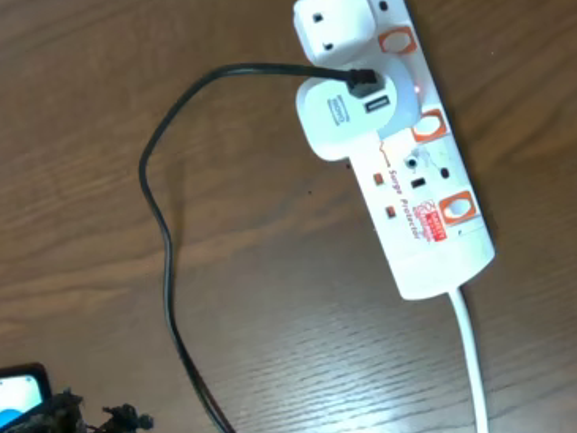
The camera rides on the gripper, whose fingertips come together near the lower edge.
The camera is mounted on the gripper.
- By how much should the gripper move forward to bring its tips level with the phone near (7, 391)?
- 25.7 centimetres.
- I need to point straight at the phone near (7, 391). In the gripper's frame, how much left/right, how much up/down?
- 26.6 centimetres to the left; 22.4 centimetres down.
